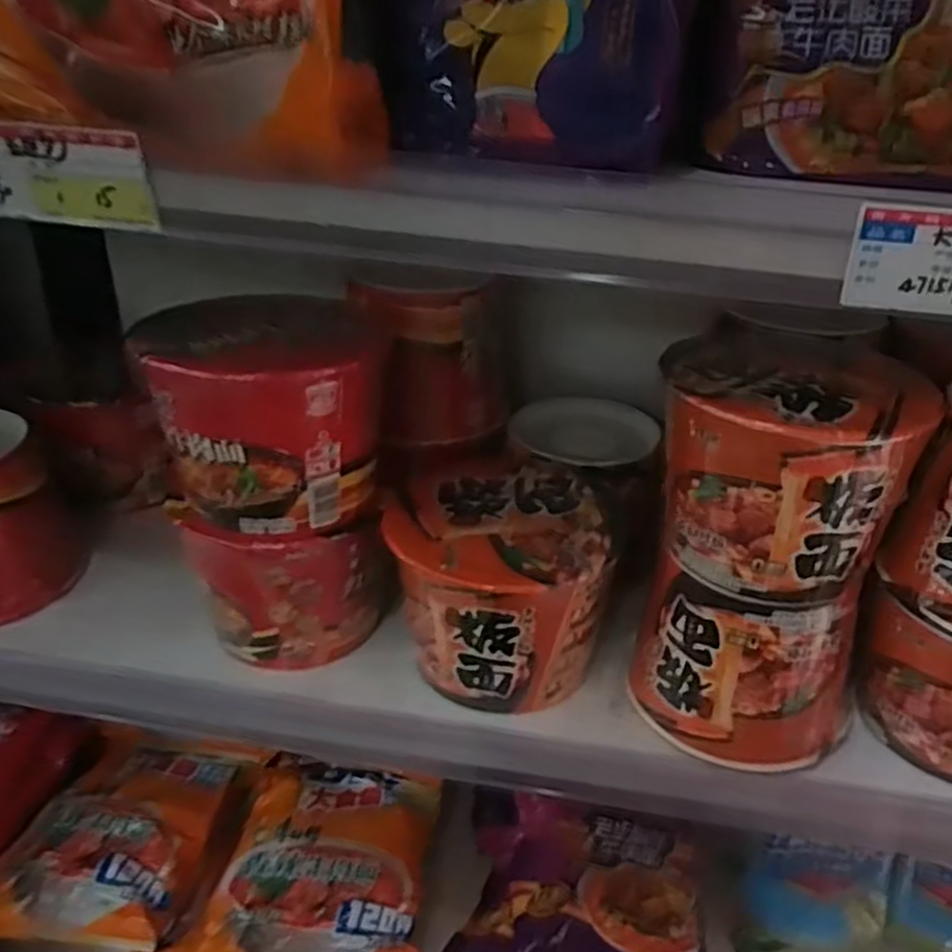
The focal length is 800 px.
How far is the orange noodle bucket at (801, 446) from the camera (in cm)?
44.8
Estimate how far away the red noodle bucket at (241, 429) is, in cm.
45.6
